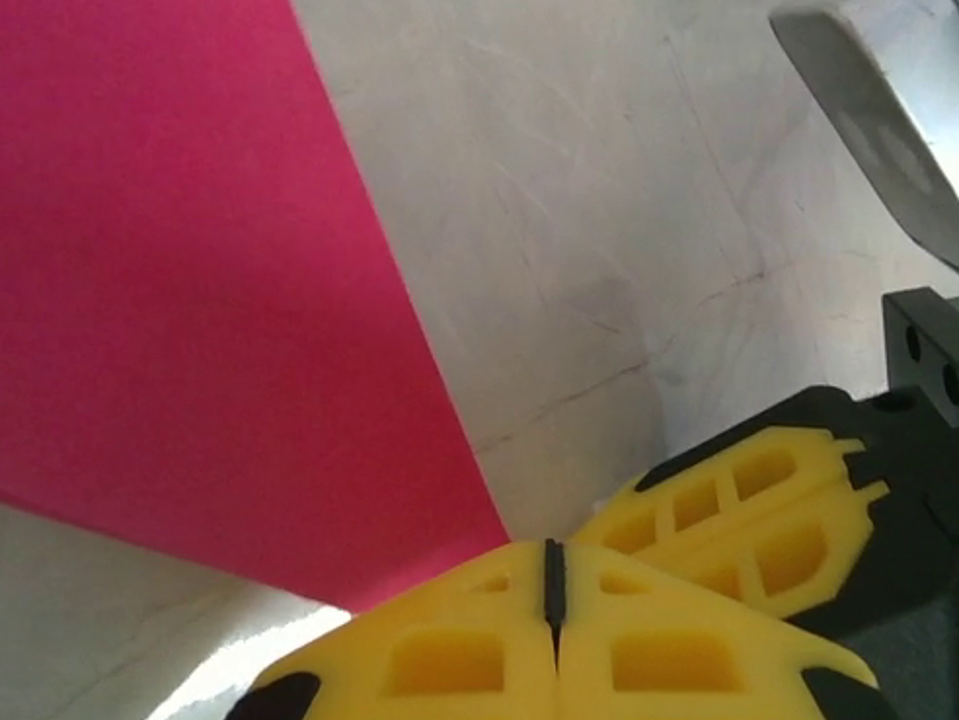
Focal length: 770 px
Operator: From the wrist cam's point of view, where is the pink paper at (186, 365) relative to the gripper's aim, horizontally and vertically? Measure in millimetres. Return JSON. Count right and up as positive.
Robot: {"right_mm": -42, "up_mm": 28}
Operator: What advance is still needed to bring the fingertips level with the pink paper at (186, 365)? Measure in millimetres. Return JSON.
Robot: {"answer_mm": 7}
